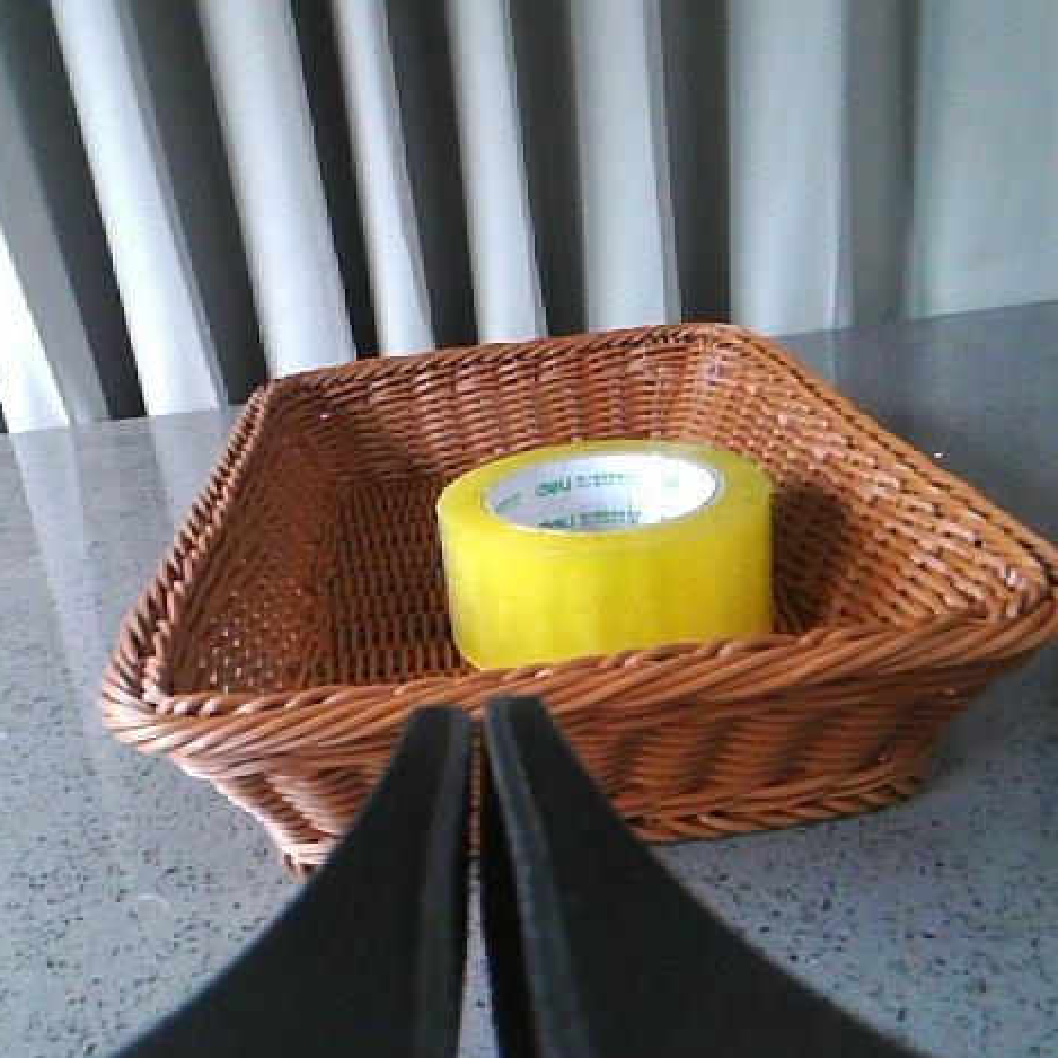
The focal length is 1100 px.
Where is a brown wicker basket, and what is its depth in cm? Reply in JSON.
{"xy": [276, 655], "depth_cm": 35.7}
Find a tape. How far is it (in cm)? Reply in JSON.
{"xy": [601, 547], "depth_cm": 32.1}
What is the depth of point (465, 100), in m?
0.732
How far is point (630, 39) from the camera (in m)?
0.716
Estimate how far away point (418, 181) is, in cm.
75.6
